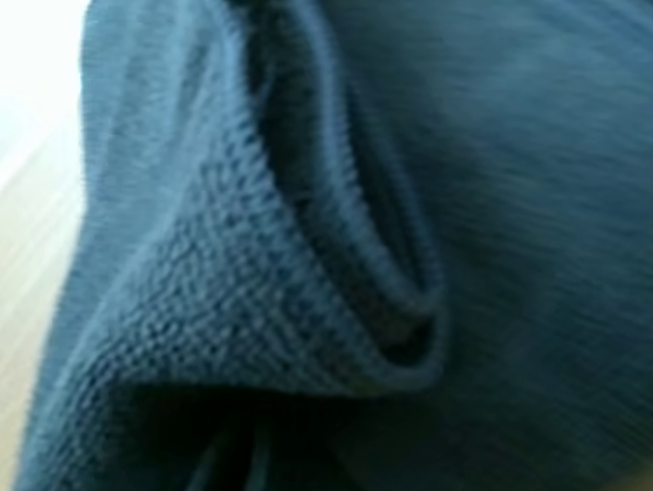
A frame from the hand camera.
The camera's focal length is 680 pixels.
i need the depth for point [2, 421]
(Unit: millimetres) About 233 millimetres
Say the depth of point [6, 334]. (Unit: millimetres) About 249 millimetres
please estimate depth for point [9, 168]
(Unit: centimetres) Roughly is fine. About 29 centimetres
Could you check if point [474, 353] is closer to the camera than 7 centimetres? No
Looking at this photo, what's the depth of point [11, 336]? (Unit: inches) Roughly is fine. About 10 inches
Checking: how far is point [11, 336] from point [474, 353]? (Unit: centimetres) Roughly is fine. About 18 centimetres
